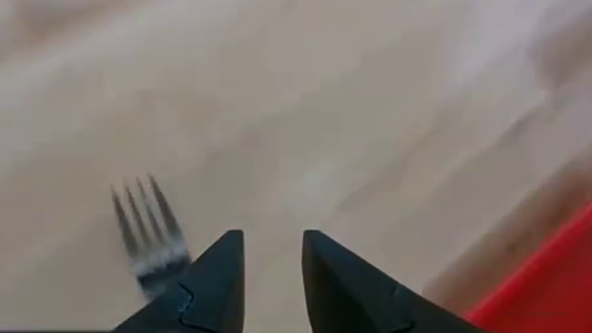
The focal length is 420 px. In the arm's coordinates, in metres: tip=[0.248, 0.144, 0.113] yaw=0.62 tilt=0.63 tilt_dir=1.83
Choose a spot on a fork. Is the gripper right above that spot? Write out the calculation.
Fork: at (156, 246)
Spot straight below the gripper: (201, 268)
Gap right in the image ≈ -0.026 m
Gap up in the image ≈ 0.012 m
Image right, in the arm's axes = (cos(yaw), sin(yaw)) = (cos(0.62), sin(0.62)) = (0.814, 0.581)
Image up, in the arm's axes = (-sin(yaw), cos(yaw)) = (-0.581, 0.814)
Move = gap right × image right + gap up × image up = -0.026 × (0.814, 0.581) + 0.012 × (-0.581, 0.814) = (-0.028, -0.005) m
Target = tip + move = (0.248, 0.144) + (-0.028, -0.005) = (0.220, 0.139) m
Distance to move = √((-0.028)² + (-0.005)²) = 0.028 m
Lined up (within 0.02 m)? 0.028 ≥ 0.02, so no
